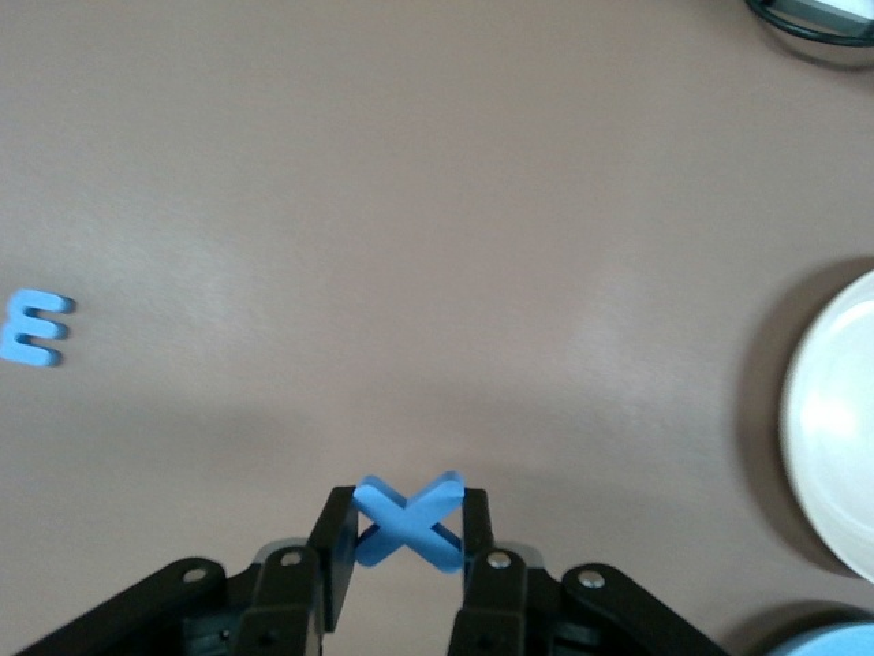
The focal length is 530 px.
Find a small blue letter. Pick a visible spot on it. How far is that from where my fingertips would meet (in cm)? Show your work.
Where the fingertips would meet: at (408, 534), depth ≈ 16.4 cm
Small blue letter: at (22, 327), depth ≈ 26.0 cm
Ahead = object depth - fingertip depth = 26.0 - 16.4 = 9.6 cm
Right of the fingertips ≈ -19.7 cm
Down from the fingertips ≈ -6.5 cm
Total distance = sqrt(ahead^2 + right^2 + down^2) = sqrt(9.6^2 + (-19.7)^2 + (-6.5)^2) = 22.9 cm
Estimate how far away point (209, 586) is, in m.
0.109
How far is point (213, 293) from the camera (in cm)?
27.8
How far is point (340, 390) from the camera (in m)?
0.285
